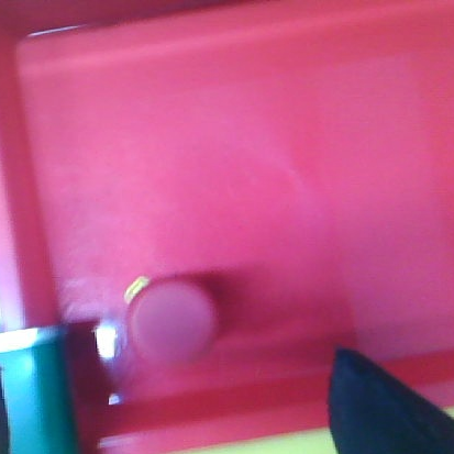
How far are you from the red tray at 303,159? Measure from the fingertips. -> Approximately 8.4 in.
